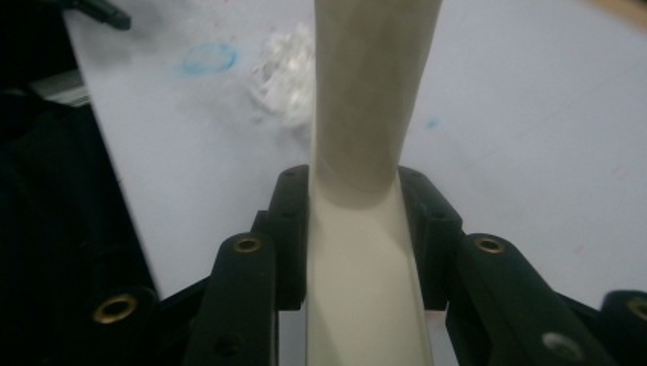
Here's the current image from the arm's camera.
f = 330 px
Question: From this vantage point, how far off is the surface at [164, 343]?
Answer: Depth: 6.2 cm.

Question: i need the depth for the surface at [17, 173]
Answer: The camera is 28.9 cm from the surface at [17, 173].

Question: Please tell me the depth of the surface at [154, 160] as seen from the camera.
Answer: Roughly 24.5 cm.

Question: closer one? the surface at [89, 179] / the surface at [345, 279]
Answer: the surface at [345, 279]

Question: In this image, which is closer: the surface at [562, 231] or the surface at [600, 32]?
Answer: The surface at [562, 231] is closer to the camera.

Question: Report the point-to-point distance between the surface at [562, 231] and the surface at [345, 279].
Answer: approx 20.6 cm

